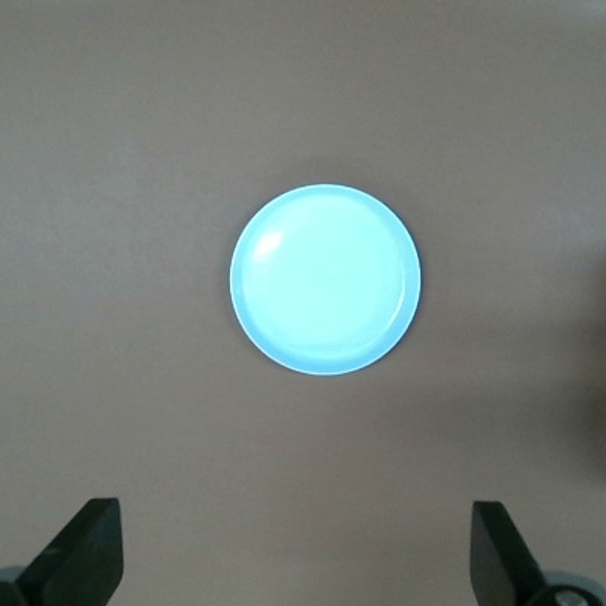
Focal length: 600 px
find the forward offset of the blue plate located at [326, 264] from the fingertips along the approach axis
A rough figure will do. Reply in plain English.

In the gripper's forward direction, the gap from the tips to the blue plate measures 17 in.

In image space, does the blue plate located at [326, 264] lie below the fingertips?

No.

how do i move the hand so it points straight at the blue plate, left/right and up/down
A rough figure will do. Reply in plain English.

The planar move that aligns the end effector with the blue plate is 0 in to the right and 3 in up.

